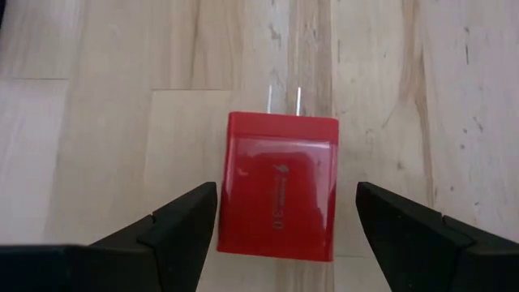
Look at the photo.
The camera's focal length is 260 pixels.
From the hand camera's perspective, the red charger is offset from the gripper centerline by 1.2 centimeters up.
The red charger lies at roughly 9.7 centimeters from the camera.
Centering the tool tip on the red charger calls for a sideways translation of 0.3 centimeters to the left.
